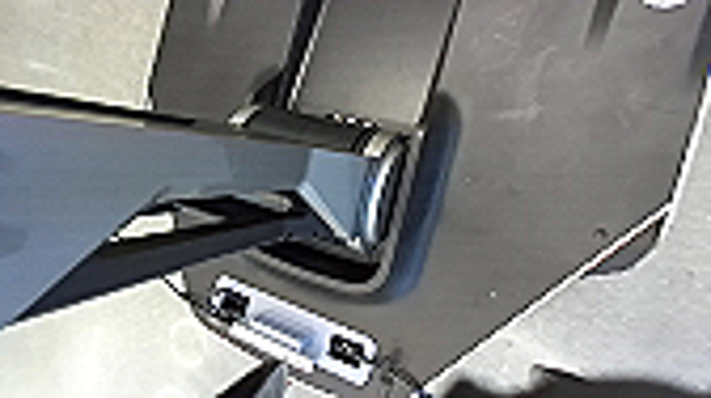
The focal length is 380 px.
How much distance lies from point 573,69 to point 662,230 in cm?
16.2

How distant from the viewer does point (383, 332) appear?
0.40 metres

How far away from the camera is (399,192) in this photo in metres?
0.36

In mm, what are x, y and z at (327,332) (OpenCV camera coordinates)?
(-29, 150, 427)

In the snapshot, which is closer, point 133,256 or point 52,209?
point 52,209

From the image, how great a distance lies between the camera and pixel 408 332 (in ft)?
1.28

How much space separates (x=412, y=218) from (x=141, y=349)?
1046 mm

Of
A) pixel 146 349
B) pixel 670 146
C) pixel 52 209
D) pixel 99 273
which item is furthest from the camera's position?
pixel 146 349

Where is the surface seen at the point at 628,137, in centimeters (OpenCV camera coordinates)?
(24.1, -5.4, 33.5)

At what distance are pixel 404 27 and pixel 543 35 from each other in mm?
156

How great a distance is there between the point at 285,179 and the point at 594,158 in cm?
27.6

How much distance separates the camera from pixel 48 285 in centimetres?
14.6

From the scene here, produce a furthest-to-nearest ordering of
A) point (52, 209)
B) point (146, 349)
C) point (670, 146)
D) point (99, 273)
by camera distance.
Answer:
1. point (146, 349)
2. point (670, 146)
3. point (99, 273)
4. point (52, 209)

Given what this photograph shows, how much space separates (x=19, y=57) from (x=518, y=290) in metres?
1.47

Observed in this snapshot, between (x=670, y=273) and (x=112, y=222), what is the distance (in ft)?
2.33

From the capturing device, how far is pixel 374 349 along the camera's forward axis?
404mm

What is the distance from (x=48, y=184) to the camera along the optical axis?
0.421ft

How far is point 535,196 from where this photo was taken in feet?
1.17

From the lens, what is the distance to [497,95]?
0.37 meters

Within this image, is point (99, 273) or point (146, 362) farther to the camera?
point (146, 362)

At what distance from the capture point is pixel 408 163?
360 mm

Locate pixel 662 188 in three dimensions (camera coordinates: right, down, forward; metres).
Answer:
(0.261, -0.009, 0.324)

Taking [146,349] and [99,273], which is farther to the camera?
[146,349]
